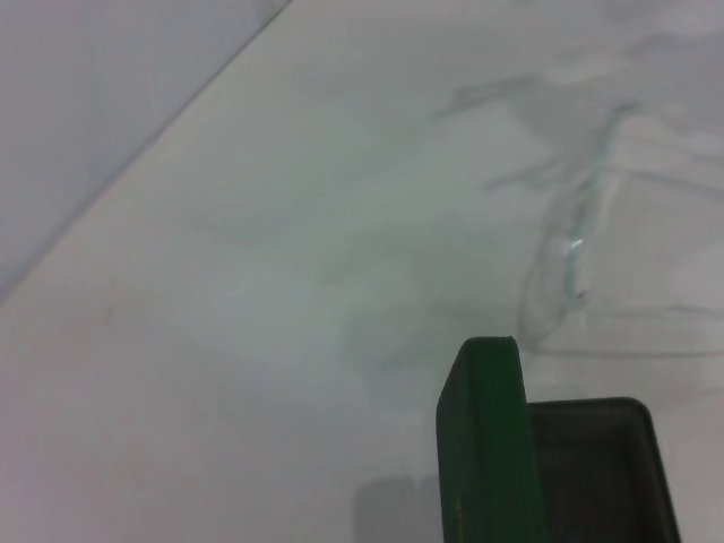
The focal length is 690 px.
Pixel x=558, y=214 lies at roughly 17 inches from the camera.
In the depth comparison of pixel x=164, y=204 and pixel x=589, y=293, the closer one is pixel x=589, y=293.
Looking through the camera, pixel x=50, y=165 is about 16 inches away.
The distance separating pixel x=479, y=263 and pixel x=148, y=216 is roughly 9 inches.
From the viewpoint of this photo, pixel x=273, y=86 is 21 inches away.
